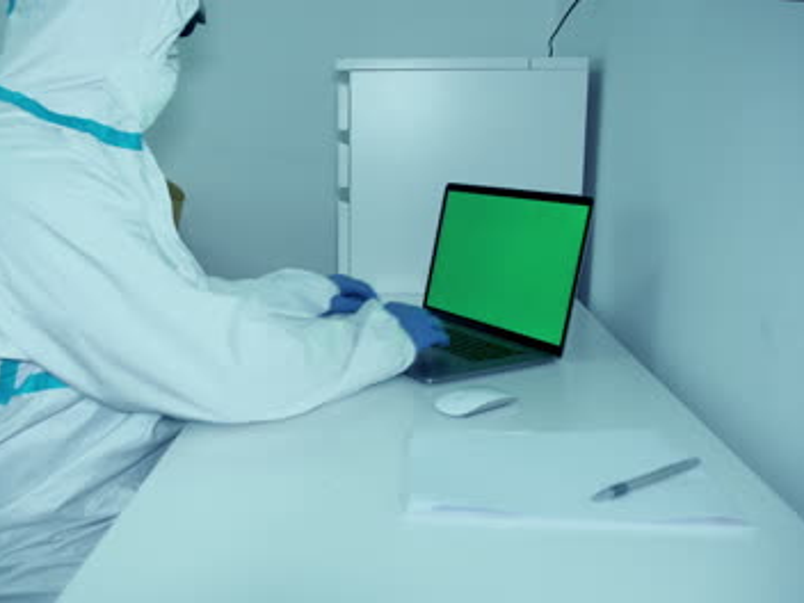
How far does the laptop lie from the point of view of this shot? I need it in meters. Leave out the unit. 1.59
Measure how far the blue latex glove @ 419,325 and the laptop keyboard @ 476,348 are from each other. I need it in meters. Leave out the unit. 0.11
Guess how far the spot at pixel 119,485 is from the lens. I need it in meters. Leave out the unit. 1.40
